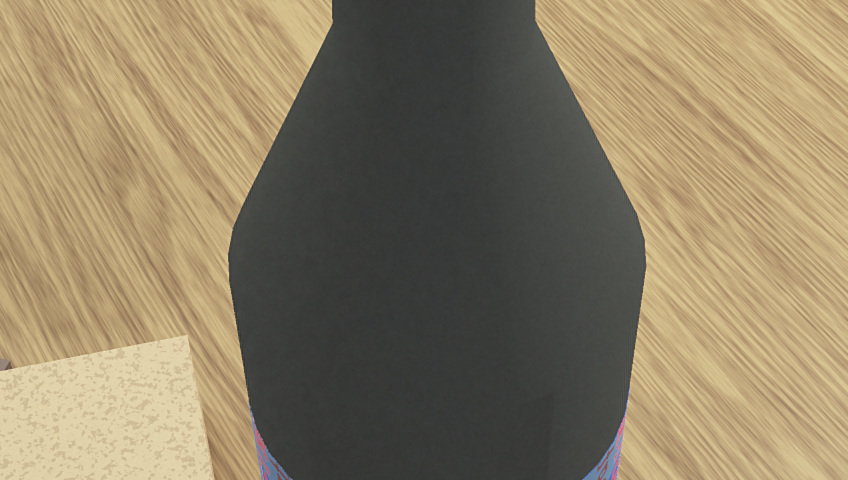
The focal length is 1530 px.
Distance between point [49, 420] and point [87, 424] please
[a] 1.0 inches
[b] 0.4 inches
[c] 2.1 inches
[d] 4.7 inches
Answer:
[b] 0.4 inches
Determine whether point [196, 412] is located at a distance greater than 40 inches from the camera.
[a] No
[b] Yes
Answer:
[a] No
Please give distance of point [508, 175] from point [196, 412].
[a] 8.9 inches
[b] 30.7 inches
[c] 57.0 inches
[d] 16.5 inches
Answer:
[a] 8.9 inches
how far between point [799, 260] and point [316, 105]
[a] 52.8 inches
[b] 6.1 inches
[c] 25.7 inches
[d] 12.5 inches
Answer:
[d] 12.5 inches
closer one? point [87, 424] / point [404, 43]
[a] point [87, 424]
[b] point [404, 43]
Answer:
[b] point [404, 43]
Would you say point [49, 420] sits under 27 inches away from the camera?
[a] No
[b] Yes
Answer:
[b] Yes
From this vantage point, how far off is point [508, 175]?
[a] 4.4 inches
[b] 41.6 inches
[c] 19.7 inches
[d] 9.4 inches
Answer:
[d] 9.4 inches
